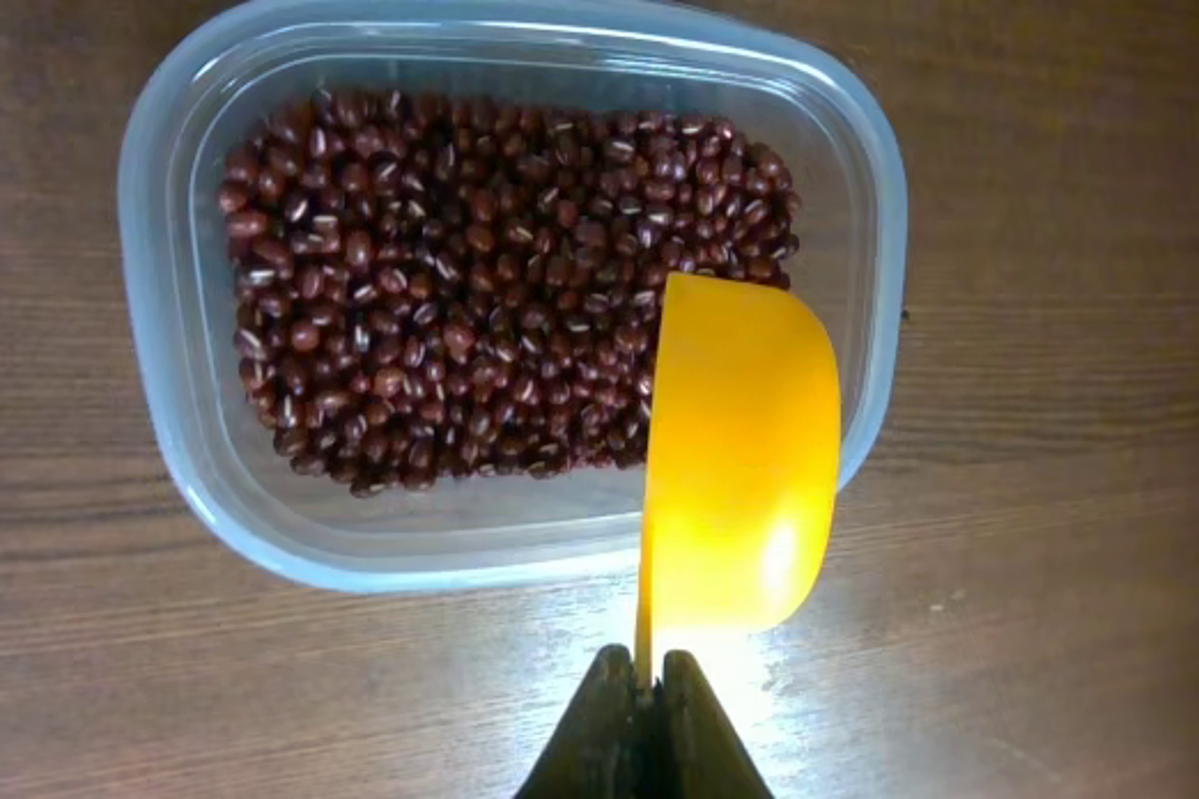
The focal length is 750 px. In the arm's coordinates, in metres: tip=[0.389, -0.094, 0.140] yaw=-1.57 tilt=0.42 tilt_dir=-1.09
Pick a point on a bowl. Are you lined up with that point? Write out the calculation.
Bowl: at (573, 53)
Spot straight below the gripper: (507, 459)
Error right in the image ≈ 0.014 m
Error up in the image ≈ 0.091 m
Image right, in the arm's axes = (cos(yaw), sin(yaw)) = (cos(-1.57), sin(-1.57)) = (0.001, -1.000)
Image up, in the arm's axes = (-sin(yaw), cos(yaw)) = (1.000, 0.001)
Move = error right × image right + error up × image up = 0.014 × (0.001, -1.000) + 0.091 × (1.000, 0.001) = (0.091, -0.014) m
New position = tip + move = (0.389, -0.094) + (0.091, -0.014) = (0.480, -0.108) m
Length of the move = √(0.091² + (-0.014)²) = 0.092 m
Lined up (within 0.02 m)? 0.092 ≥ 0.02, so no
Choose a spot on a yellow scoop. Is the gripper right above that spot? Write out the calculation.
Yellow scoop: at (745, 402)
Spot straight below the gripper: (507, 459)
Error right in the image ≈ 0.017 m
Error up in the image ≈ 0.033 m
Image right, in the arm's axes = (cos(yaw), sin(yaw)) = (cos(-1.57), sin(-1.57)) = (0.001, -1.000)
Image up, in the arm's axes = (-sin(yaw), cos(yaw)) = (1.000, 0.001)
Move = error right × image right + error up × image up = 0.017 × (0.001, -1.000) + 0.033 × (1.000, 0.001) = (0.033, -0.017) m
New position = tip + move = (0.389, -0.094) + (0.033, -0.017) = (0.422, -0.111) m
Length of the move = √(0.033² + (-0.017)²) = 0.037 m
Lined up (within 0.02 m)? 0.037 ≥ 0.02, so no
